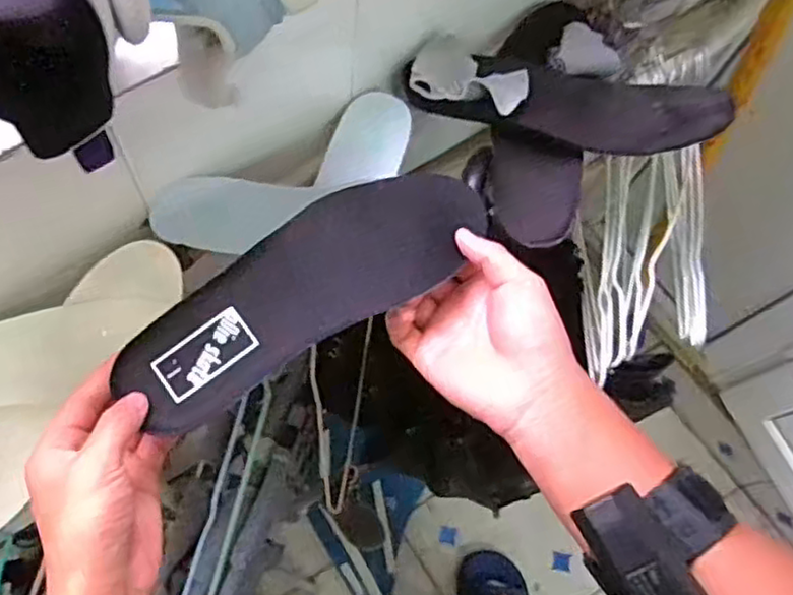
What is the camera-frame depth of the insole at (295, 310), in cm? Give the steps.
Opposite edges: (112, 396), (470, 186)
Actual span parallel to the image plane ≈ 26.1 cm
Span in the image = √((470 − 112)² + (396 − 186)²) = 415 px
Focal length ≈ 680 px
Depth = focal length × actual span / span in the image = 680 × 26.1 / 415 = 42.8 cm
